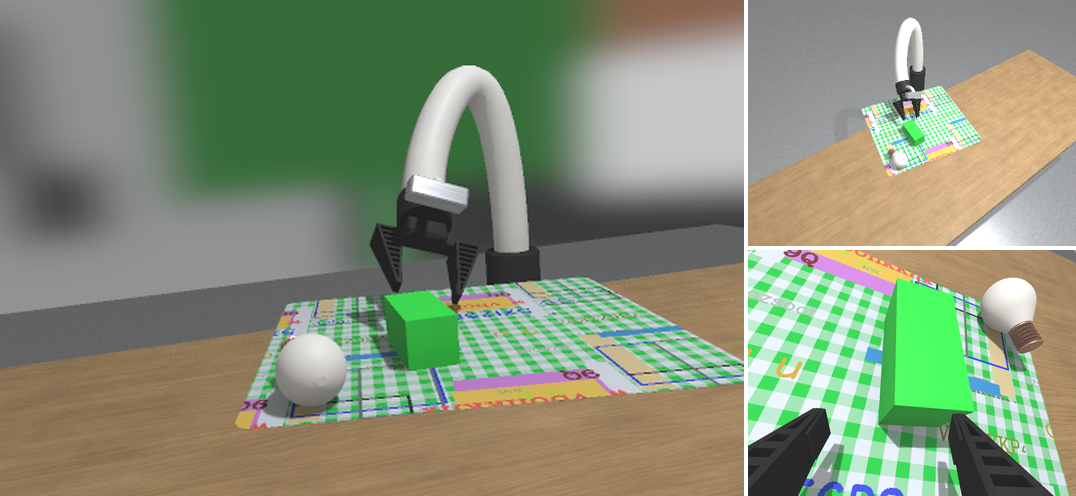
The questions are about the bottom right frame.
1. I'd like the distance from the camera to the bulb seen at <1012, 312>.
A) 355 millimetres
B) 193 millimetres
B
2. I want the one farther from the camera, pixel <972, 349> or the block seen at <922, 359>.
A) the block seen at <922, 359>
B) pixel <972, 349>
B
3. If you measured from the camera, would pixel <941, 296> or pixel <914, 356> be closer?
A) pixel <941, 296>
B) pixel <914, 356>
B
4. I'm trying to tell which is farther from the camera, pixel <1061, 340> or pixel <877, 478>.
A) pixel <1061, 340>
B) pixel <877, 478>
A
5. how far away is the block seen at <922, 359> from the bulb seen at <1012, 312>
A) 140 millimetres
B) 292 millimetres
A
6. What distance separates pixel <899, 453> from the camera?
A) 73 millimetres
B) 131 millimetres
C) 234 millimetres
B
